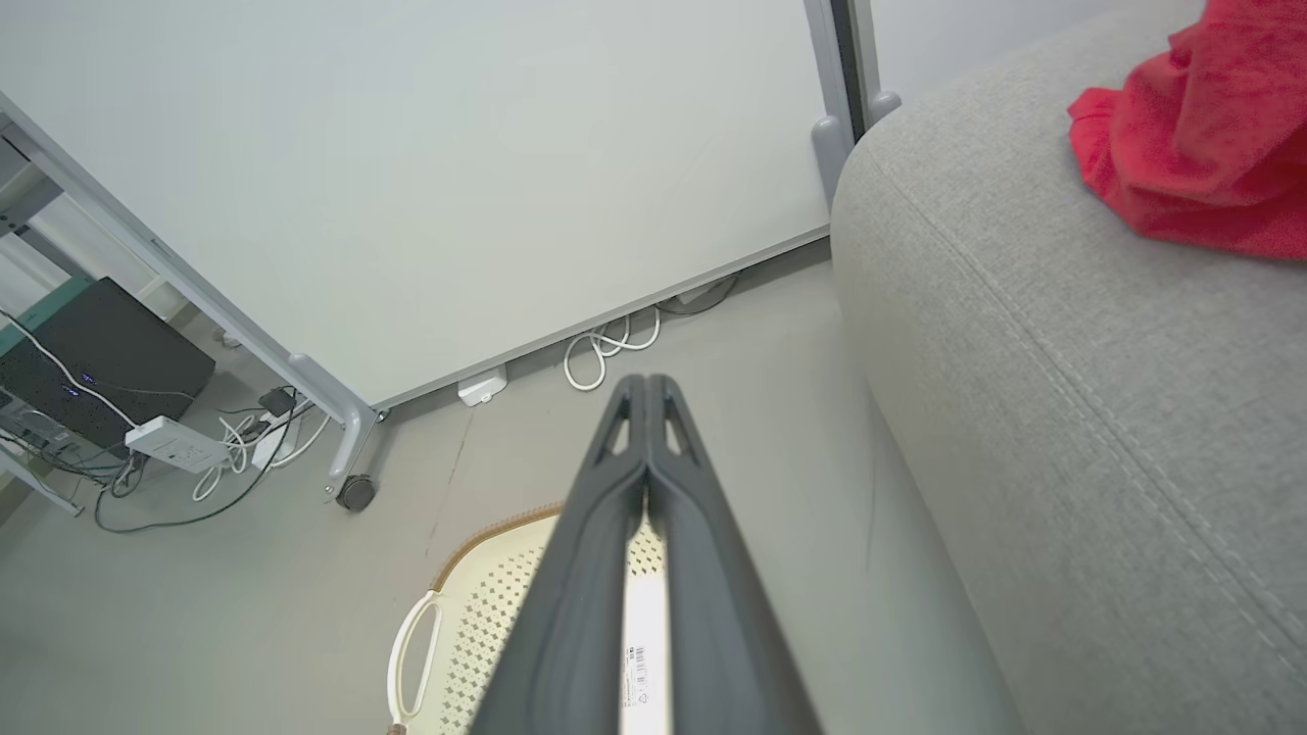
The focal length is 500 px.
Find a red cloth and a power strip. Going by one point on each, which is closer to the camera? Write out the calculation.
Red cloth: pixel (1187, 141), depth ≈ 16.3 cm
Power strip: pixel (165, 440), depth ≈ 102.8 cm
Depths: 16.3 < 102.8
Closer: red cloth
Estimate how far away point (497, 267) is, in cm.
78.9
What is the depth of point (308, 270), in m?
0.77
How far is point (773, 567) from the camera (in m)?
0.53
